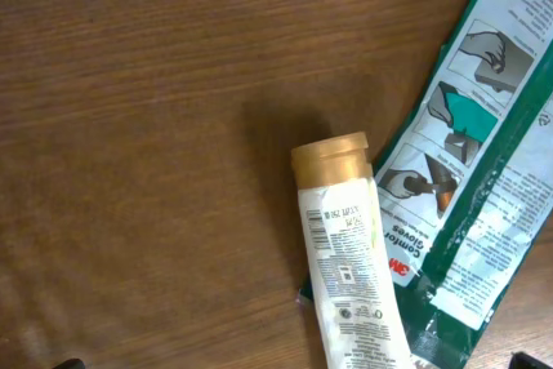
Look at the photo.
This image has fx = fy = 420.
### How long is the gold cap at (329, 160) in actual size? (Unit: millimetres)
43 mm or so.

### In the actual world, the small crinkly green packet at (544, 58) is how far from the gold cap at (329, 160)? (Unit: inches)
The distance is about 7.1 in.

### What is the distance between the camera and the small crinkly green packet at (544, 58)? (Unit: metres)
Looks like 0.288 m.

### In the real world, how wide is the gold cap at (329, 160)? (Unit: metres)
Roughly 0.026 m.

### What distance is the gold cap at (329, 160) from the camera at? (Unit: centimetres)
It's 24.0 cm away.

